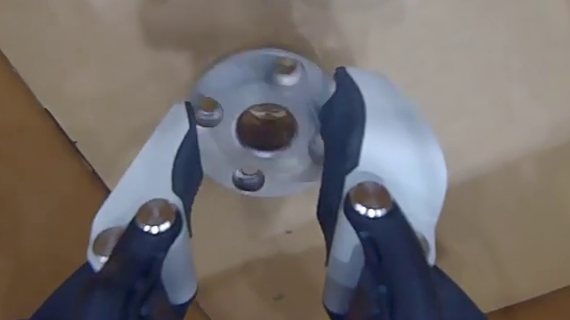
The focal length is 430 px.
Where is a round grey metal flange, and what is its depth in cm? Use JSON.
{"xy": [250, 143], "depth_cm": 12.9}
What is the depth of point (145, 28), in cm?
15.2
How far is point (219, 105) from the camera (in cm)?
13.5
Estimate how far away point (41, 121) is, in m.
0.163
